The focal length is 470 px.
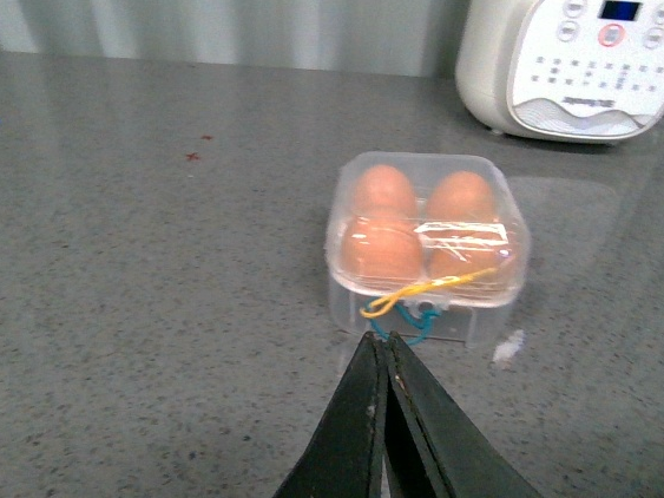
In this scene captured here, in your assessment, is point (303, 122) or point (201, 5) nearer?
point (303, 122)

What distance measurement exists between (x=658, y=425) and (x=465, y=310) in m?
0.097

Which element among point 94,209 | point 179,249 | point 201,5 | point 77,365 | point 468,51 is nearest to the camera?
point 77,365

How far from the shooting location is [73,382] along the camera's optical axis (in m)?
0.211

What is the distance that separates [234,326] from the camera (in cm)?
24.5

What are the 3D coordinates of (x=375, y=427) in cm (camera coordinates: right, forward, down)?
(0.7, 7.1, 2.7)

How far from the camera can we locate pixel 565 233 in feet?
1.123

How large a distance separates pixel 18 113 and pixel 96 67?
199 millimetres

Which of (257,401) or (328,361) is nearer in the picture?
(257,401)

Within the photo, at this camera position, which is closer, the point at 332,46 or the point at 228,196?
the point at 228,196

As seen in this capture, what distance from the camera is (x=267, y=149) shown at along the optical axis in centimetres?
44.0

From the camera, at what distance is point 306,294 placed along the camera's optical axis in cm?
26.9

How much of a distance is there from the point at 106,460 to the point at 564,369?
21.0 centimetres

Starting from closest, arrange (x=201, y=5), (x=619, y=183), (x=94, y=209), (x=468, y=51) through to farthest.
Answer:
(x=94, y=209)
(x=619, y=183)
(x=468, y=51)
(x=201, y=5)

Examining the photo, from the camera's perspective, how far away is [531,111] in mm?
440

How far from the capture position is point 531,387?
8.73 inches

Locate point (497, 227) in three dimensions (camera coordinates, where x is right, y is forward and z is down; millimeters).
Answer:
(79, 225, -10)

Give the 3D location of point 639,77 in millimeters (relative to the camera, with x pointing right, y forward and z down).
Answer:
(273, 414, -152)

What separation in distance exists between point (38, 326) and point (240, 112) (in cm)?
34.6

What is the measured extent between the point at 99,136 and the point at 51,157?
57 millimetres

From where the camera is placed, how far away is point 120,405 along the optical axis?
0.202 metres

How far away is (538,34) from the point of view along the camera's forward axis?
406 mm

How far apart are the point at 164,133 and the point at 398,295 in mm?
337
